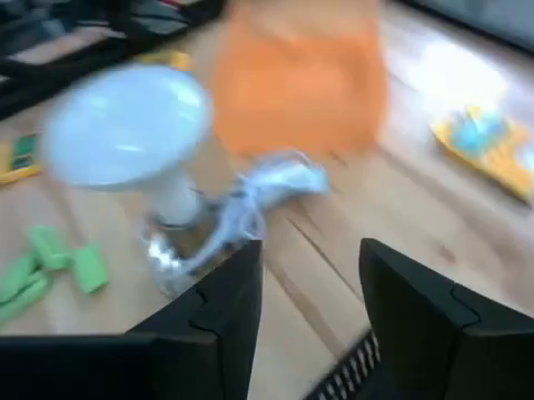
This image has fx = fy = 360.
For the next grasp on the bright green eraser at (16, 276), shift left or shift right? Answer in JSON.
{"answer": "left"}

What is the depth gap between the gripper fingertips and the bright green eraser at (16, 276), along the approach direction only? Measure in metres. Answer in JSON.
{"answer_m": 0.179}

